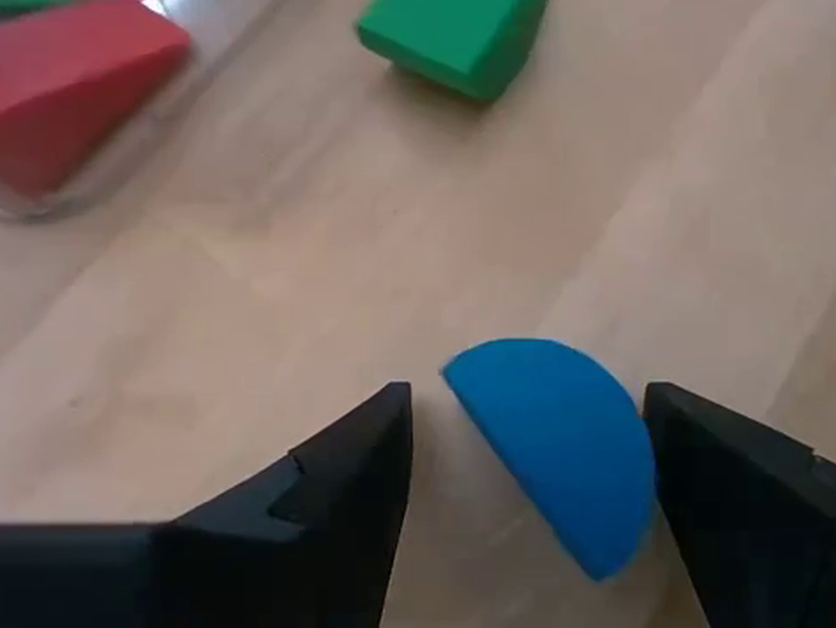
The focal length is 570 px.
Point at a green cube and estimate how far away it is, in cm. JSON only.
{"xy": [459, 41], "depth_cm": 11.7}
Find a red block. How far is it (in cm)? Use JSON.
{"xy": [23, 93], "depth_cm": 12.0}
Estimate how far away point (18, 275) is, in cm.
12.9
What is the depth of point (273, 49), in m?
0.144
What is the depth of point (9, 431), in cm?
11.8
